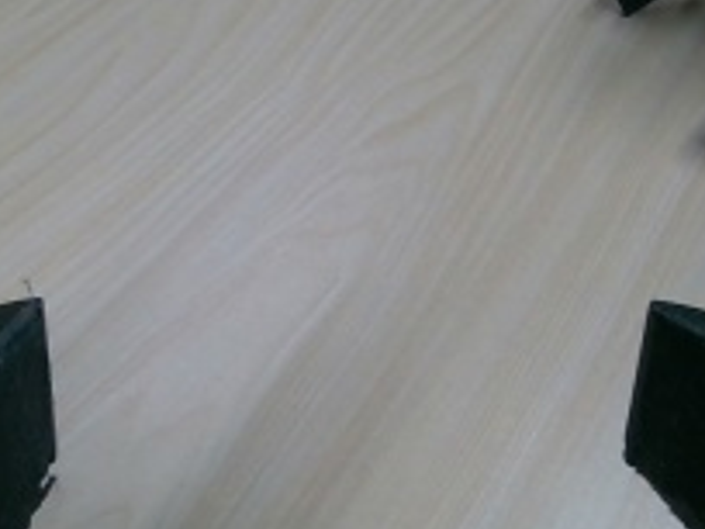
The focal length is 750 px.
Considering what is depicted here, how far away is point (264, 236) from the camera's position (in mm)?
292

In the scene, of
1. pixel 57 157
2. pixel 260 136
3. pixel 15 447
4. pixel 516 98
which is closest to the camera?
pixel 15 447

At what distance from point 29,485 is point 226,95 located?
266 mm

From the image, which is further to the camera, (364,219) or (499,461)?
(364,219)

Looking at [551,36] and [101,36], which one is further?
[551,36]

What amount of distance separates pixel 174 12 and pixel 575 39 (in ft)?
0.644

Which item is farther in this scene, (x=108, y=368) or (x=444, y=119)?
(x=444, y=119)

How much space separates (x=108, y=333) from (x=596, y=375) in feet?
0.583

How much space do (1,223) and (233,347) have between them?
10.3cm

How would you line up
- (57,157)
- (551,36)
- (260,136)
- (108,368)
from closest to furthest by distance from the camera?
(108,368)
(57,157)
(260,136)
(551,36)

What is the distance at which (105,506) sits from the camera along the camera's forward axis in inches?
8.97

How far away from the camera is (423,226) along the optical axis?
30.7 cm

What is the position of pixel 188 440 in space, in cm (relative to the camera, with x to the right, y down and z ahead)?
(-5.5, 5.9, 24.4)

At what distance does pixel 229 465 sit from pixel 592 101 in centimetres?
23.9

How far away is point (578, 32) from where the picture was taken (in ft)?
1.276

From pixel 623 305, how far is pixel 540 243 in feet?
0.130

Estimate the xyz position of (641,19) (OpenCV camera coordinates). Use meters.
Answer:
(0.145, -0.125, 0.403)

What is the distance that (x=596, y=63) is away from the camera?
1.242ft

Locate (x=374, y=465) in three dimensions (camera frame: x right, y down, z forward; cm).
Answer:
(0.7, 6.7, 25.1)

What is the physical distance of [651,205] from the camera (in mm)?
333

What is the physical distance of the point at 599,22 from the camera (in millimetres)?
396

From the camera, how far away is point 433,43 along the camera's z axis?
0.369 metres

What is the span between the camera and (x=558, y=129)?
349mm
